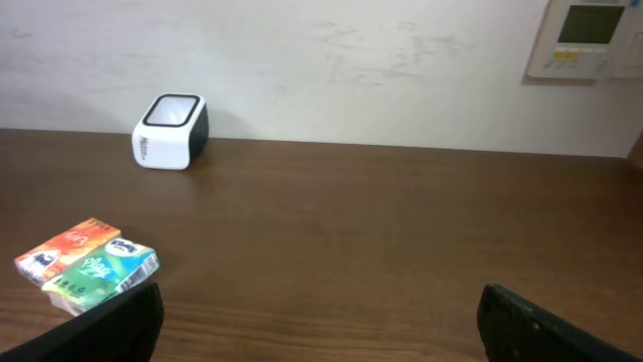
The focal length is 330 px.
Sideways move to line up with the orange pack, please. I need it in cm. Round it. Reply in plain English.
Estimate: 25cm to the left.
tcp to the orange pack along the approach axis, how far
I need it in cm. Round it. Reply in plain English.
Close to 16cm.
